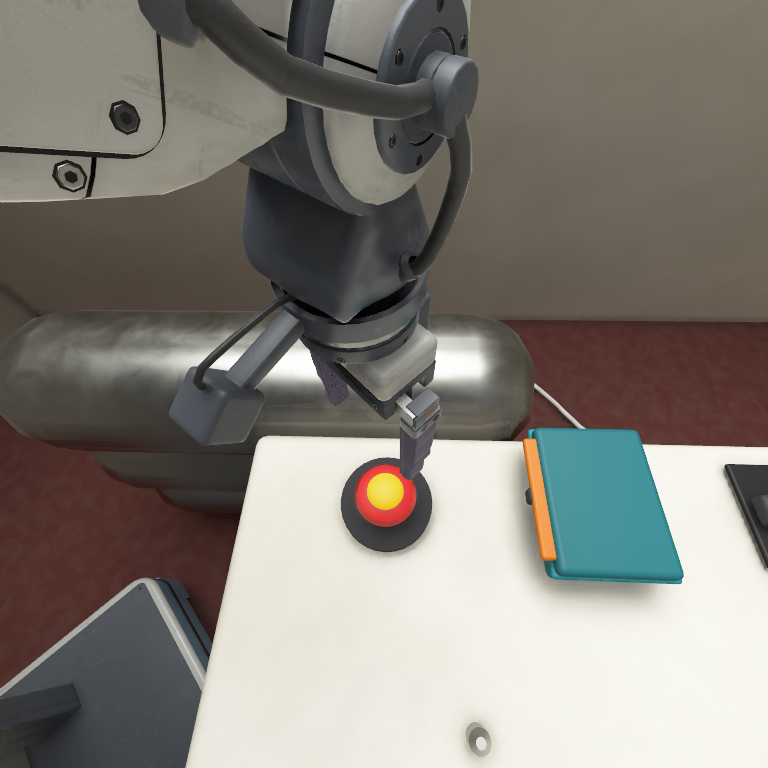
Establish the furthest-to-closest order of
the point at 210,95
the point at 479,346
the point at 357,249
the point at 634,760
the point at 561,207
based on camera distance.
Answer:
the point at 561,207 → the point at 479,346 → the point at 634,760 → the point at 357,249 → the point at 210,95

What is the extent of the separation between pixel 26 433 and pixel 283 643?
578 millimetres

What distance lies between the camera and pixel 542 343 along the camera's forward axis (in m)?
1.518

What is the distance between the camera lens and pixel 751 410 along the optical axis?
4.411 ft

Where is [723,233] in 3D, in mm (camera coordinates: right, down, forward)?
(1060, -470, 1197)

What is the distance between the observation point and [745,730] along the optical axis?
38.8 centimetres

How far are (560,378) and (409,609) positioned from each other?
1.203 meters

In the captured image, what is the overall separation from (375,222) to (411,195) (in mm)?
19

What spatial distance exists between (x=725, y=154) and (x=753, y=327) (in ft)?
2.862

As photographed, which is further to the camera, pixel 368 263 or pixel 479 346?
pixel 479 346

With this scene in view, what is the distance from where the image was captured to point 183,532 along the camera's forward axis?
1194mm

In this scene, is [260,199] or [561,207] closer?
[260,199]

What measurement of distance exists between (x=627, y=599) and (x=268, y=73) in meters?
0.578

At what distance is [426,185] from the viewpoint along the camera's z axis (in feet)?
3.606

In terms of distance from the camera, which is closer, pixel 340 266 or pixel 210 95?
pixel 210 95

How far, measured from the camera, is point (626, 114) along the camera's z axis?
926 mm

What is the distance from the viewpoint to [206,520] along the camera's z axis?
3.971 ft

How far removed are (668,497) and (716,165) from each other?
3.377 feet

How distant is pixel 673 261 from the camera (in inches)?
51.05

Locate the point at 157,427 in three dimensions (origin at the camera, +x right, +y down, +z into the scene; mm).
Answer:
(-359, 69, 607)

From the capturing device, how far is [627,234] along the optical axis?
1.213 meters

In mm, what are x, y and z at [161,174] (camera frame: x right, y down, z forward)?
(-39, -36, 67)

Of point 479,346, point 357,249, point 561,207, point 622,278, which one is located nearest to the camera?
point 357,249
